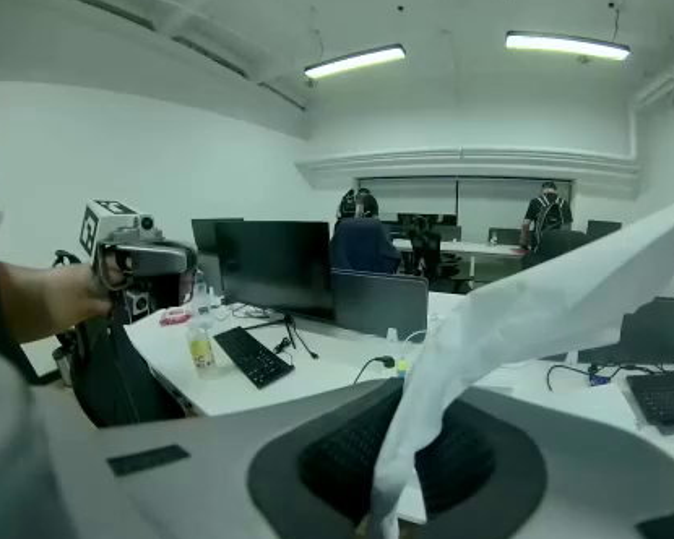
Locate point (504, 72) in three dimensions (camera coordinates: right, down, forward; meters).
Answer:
(2.162, -2.797, 2.259)

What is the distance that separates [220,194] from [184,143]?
75.8 centimetres

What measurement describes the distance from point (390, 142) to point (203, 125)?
2618mm

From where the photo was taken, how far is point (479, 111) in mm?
2615

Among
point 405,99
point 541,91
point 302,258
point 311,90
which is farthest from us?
point 311,90

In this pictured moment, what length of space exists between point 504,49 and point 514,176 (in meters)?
1.797

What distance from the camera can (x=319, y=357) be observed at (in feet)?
2.829

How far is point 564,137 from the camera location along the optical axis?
2064 mm

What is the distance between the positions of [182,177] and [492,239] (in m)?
4.108

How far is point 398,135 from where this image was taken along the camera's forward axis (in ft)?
10.976

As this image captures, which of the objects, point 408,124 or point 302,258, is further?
point 408,124

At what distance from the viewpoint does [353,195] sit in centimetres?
279.9

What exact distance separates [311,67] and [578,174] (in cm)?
389.3

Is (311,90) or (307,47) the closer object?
(307,47)

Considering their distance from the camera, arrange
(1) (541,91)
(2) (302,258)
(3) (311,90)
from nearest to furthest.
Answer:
(2) (302,258)
(1) (541,91)
(3) (311,90)

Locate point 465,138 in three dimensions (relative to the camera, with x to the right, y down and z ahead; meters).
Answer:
(1.724, -1.861, 2.827)

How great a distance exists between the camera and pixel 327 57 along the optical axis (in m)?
2.729

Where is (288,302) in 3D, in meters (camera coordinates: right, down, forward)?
(-0.193, 0.131, 0.987)

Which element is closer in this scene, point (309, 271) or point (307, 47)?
point (309, 271)

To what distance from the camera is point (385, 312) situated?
0.910 meters

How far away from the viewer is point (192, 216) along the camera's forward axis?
2.848m

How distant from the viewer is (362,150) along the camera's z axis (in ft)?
12.220

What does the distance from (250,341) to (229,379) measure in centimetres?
22.0
